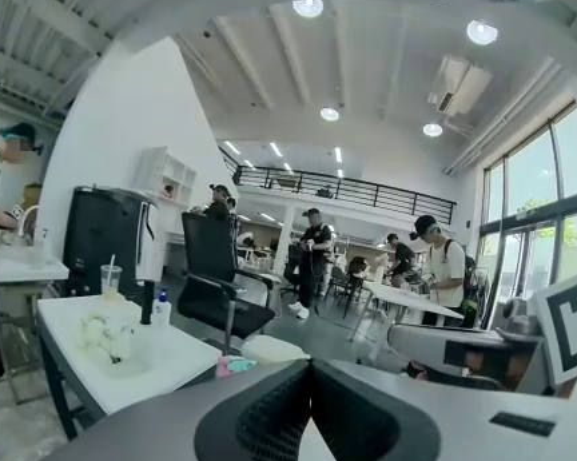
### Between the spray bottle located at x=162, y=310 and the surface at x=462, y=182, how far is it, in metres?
7.43 meters

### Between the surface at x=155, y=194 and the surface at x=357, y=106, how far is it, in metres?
6.04 meters

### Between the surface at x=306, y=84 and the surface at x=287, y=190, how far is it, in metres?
3.40 meters

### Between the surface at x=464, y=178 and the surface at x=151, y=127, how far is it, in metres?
7.59 meters

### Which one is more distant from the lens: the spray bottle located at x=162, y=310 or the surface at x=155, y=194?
the surface at x=155, y=194

